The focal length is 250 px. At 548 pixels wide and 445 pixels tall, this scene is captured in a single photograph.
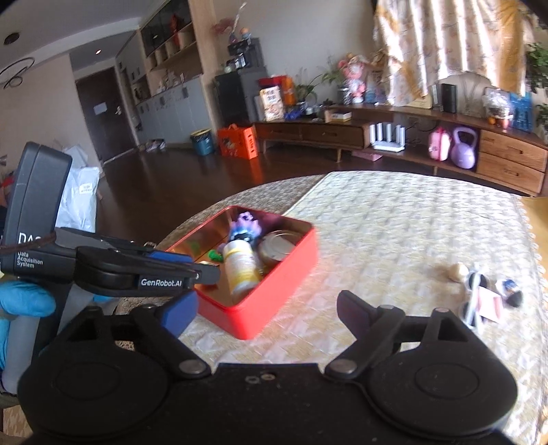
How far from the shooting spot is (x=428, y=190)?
50.7cm

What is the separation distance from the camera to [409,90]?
1415 mm

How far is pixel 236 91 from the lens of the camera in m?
2.264

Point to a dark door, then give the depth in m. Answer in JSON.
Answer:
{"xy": [99, 113], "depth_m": 3.919}

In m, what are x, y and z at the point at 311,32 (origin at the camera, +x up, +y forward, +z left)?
(1.768, 1.704, -0.369)

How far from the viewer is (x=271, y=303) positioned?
308 mm

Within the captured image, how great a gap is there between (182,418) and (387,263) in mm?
377

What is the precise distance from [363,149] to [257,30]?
1.699 meters

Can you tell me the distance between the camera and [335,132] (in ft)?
5.977

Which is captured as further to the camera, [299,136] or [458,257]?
[299,136]

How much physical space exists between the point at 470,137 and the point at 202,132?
273.0cm

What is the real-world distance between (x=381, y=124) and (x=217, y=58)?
2074 millimetres

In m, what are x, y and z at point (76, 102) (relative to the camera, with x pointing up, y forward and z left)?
(2.105, 2.795, 3.078)

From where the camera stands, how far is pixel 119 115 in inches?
165.92

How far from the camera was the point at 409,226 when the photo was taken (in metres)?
0.419

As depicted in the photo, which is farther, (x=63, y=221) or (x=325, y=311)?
(x=63, y=221)

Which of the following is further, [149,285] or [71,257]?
[149,285]

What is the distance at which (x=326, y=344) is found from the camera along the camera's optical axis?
27.2 centimetres
